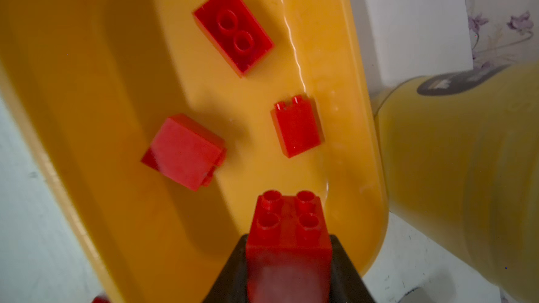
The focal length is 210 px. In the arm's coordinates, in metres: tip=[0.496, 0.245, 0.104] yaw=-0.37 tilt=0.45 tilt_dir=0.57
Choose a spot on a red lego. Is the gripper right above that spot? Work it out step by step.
Red lego: at (226, 20)
Spot straight below the gripper: (283, 245)
Gap right in the picture ~ -0.022 m
Gap up in the picture ~ 0.114 m
Picture right, in the arm's axes = (cos(yaw), sin(yaw)) = (cos(-0.37), sin(-0.37)) = (0.932, -0.362)
Picture up, in the arm's axes = (-sin(yaw), cos(yaw)) = (0.362, 0.932)
Move = gap right * picture right + gap up * picture up = -0.022 * (0.932, -0.362) + 0.114 * (0.362, 0.932) = (0.021, 0.114) m
Goal = tip + move = (0.496, 0.245) + (0.021, 0.114) = (0.517, 0.359) m
Length of the move = sqrt(0.021**2 + 0.114**2) = 0.116 m
Lined up (within 0.02 m)? 0.116 >= 0.02, so no
